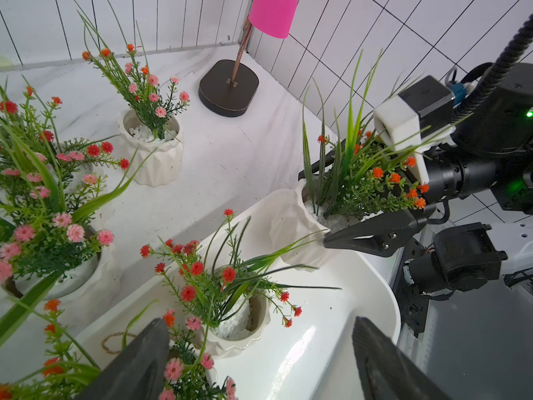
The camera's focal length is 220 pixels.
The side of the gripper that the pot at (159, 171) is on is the left.
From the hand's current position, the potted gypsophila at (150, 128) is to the left.
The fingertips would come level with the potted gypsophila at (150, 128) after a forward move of 9.8 in.
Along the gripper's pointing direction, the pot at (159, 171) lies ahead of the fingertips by 10.0 in.
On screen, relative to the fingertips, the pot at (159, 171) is higher.
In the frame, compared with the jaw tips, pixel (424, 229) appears higher.
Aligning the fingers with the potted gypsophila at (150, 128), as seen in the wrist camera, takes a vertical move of 1.3 in up.
